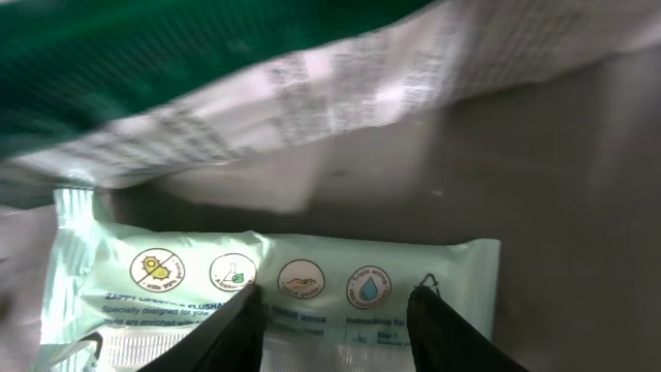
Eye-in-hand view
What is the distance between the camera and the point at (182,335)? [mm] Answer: Around 93 mm
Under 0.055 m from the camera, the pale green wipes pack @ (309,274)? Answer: Nope
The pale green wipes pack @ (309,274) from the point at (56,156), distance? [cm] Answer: Around 6.2 cm
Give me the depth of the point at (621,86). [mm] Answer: Around 106 mm
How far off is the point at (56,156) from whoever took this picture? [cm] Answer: Around 5.8 cm
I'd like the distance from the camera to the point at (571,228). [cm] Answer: Around 11.0 cm
